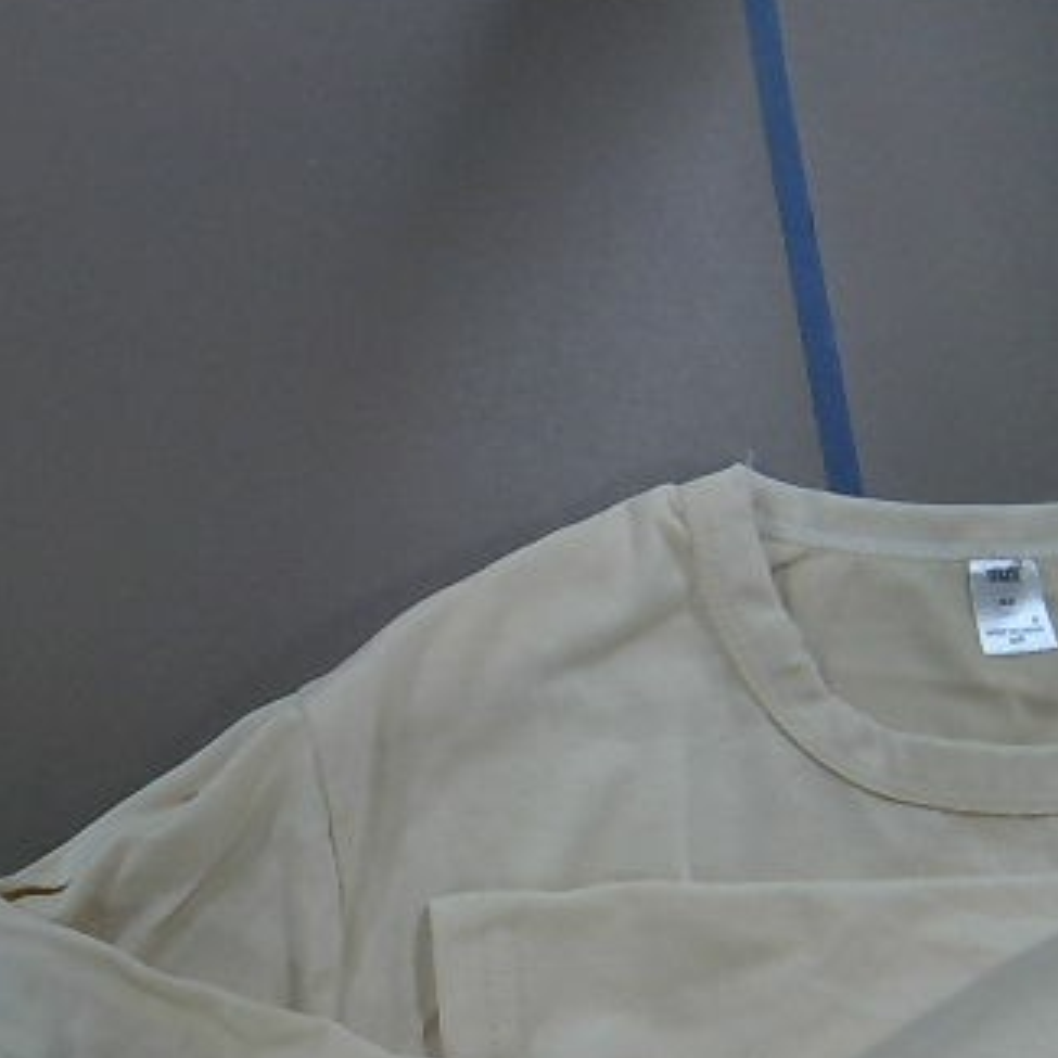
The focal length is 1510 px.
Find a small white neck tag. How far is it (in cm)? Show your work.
Location: (1014, 623)
Edge pixels: (1005, 562), (1019, 652)
Size in the image = √((1019 − 1005)² + (652 − 562)²) = 91 px
Physical size ≈ 2.5 cm
Depth = focal length × physical size ÷ size in the image = 1510 × 2.5 ÷ 91 = 41.5 cm
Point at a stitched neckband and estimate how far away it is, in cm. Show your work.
Location: (740, 509)
Edge pixels: (1006, 507), (1015, 813)
Size in the image = √((1015 − 1006)² + (813 − 507)²) = 306 px
Physical size ≈ 8.4 cm
Depth = focal length × physical size ÷ size in the image = 1510 × 8.4 ÷ 306 = 41.5 cm
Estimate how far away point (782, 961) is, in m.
0.359
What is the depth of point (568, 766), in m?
0.368
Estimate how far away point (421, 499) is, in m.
0.385
